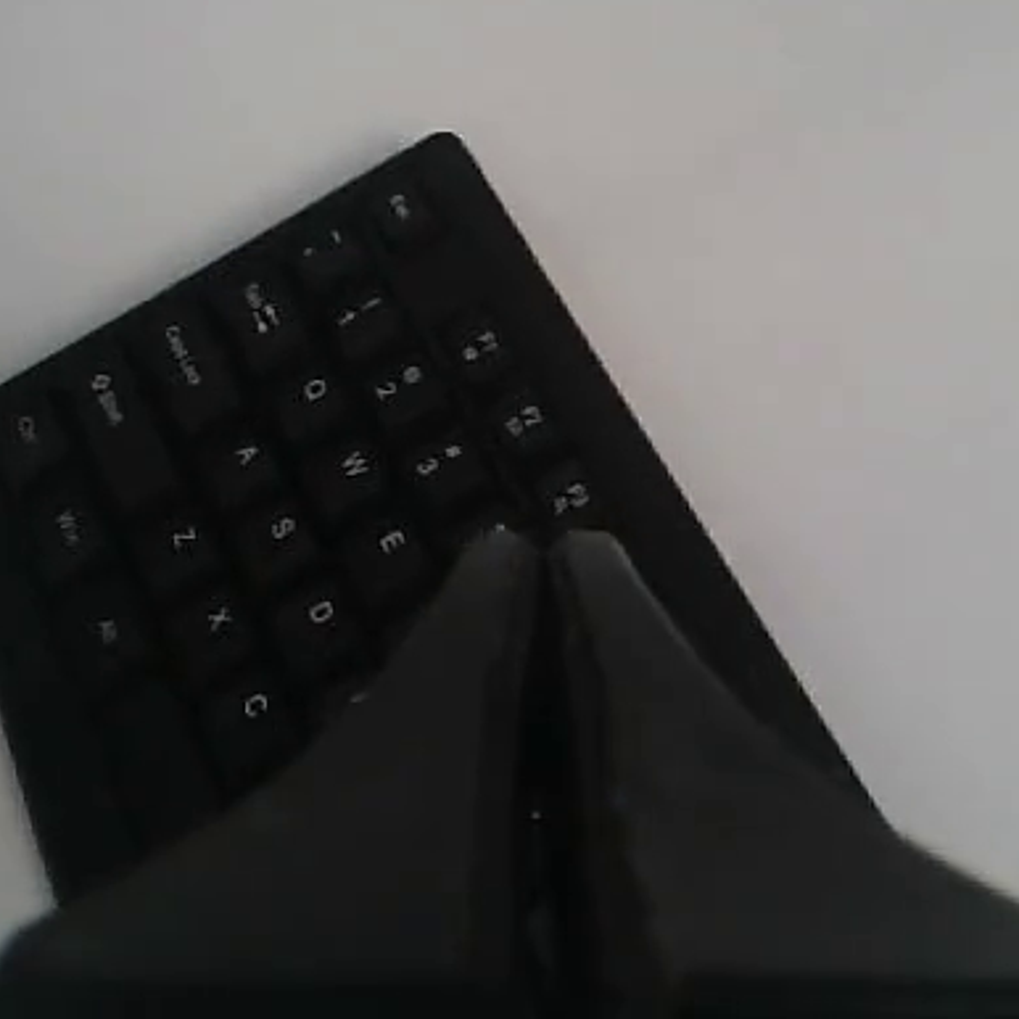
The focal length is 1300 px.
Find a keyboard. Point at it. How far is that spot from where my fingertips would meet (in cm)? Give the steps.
Where the fingertips would meet: pixel (540, 699), depth ≈ 12.0 cm
Keyboard: pixel (212, 505), depth ≈ 27.1 cm
Forward = object depth - fingertip depth = 27.1 - 12.0 = 15.1 cm
Right of the fingertips ≈ -6.6 cm
Down from the fingertips ≈ 0.2 cm
Straight-line distance = √(forward² + right² + down²) = √(15.1² + (-6.6)² + 0.2²) = 16.5 cm
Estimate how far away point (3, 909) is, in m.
0.265
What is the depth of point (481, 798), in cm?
7.2
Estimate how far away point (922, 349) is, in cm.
27.8
